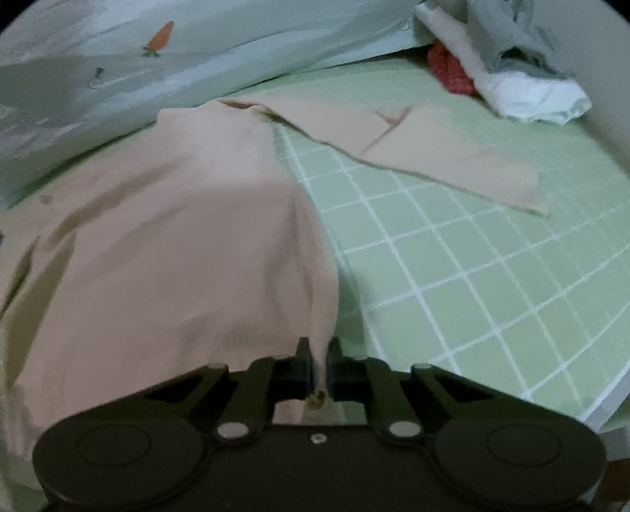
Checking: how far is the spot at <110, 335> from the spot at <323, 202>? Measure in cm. roughly 19.7cm
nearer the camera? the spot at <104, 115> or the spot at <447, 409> I'd say the spot at <447, 409>.
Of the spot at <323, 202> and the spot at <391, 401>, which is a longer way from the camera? The spot at <323, 202> is more distant.
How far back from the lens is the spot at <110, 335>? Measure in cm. Around 17.3cm.
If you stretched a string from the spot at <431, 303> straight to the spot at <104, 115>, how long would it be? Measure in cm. Around 57.1cm, point to point.
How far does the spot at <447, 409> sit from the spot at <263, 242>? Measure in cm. ~16.7cm
